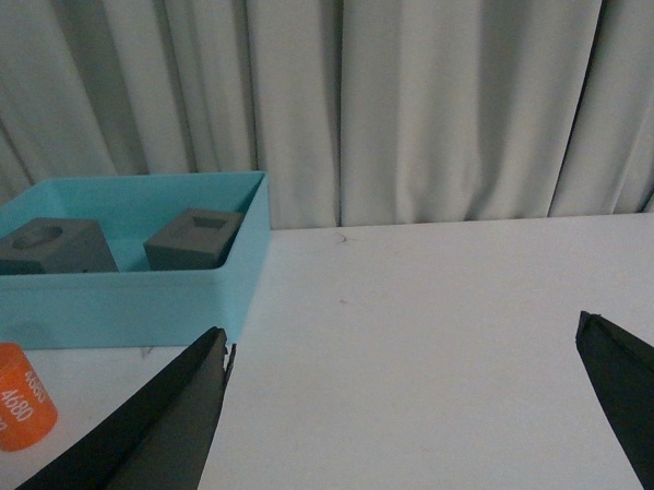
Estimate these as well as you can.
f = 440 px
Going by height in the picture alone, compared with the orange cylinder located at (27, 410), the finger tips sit higher.
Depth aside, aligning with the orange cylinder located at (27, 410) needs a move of 270mm to the left and 230mm down.
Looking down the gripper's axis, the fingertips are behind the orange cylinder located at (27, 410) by 154mm.
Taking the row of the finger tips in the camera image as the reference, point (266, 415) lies below it.
